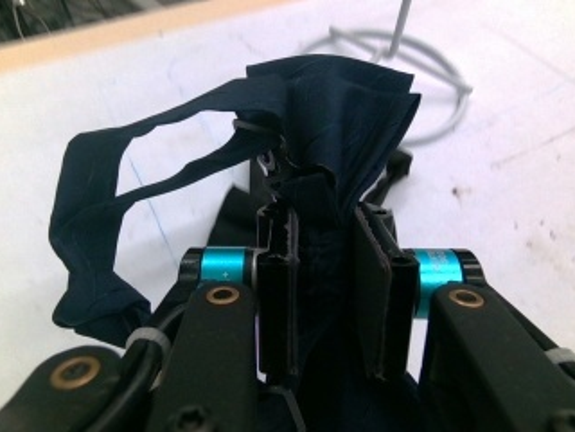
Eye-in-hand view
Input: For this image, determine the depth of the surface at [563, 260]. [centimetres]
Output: 22.0 cm.
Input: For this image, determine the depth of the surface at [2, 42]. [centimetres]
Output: 115.1 cm.
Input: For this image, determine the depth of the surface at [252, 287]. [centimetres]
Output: 8.2 cm.
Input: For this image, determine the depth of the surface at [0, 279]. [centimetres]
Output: 19.8 cm.
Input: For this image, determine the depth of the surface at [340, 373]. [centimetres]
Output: 8.5 cm.
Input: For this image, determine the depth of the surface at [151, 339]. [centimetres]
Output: 6.5 cm.
